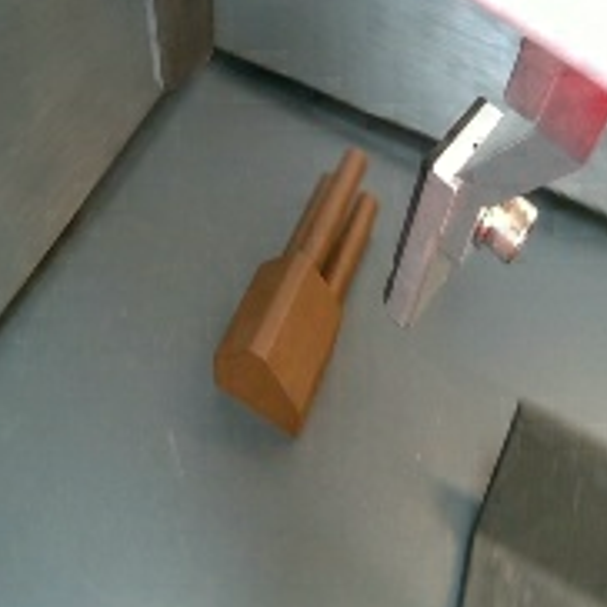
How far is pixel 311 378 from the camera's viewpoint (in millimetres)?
207

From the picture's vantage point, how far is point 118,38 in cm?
26.8

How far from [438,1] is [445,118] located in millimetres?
47

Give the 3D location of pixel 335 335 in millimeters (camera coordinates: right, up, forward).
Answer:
(13, -10, 220)

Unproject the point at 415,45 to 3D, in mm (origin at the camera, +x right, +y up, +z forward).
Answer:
(61, 107, 288)

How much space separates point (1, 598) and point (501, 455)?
0.184 metres

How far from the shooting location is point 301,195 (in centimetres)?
27.8

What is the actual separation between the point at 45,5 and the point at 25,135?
5.1 centimetres

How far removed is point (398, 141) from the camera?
30.2cm

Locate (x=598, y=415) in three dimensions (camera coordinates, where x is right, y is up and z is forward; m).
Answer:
(0.126, -0.036, 0.239)

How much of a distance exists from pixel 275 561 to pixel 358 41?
21.1 centimetres

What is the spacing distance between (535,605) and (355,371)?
0.298 ft

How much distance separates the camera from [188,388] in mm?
222

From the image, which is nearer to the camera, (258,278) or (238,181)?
(258,278)

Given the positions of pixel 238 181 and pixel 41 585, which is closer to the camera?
pixel 41 585

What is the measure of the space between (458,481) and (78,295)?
0.581 ft

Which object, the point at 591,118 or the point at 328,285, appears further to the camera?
the point at 328,285

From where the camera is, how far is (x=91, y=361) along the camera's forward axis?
22.2cm

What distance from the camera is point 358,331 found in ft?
0.801

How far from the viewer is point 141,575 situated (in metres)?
0.189

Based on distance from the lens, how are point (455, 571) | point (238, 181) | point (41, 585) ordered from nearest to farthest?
point (41, 585)
point (455, 571)
point (238, 181)

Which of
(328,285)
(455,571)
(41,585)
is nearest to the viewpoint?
(41,585)

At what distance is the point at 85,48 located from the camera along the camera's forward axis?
253 mm
